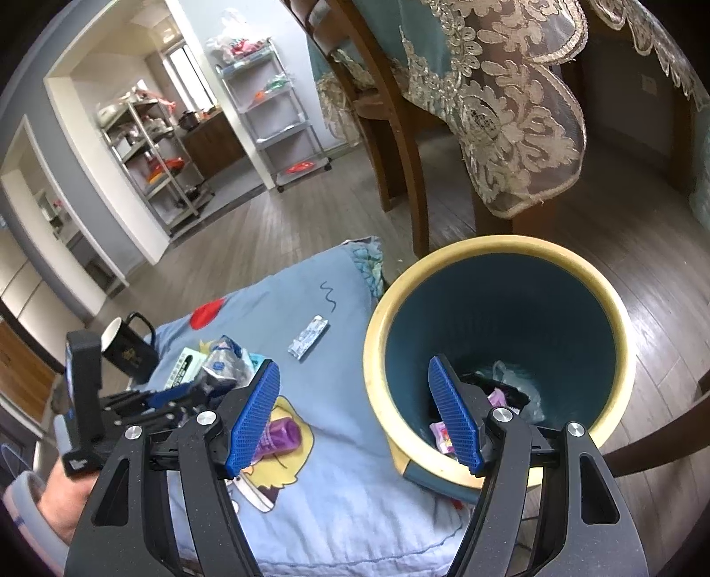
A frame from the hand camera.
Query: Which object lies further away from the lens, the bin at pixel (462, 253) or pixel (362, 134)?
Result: pixel (362, 134)
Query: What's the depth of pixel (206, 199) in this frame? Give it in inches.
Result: 88.3
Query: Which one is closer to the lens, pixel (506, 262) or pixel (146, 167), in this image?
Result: pixel (506, 262)
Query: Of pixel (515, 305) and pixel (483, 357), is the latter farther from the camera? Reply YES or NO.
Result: YES.
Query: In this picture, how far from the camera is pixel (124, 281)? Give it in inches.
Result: 68.0
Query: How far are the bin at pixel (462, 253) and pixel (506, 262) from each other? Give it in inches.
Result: 2.2
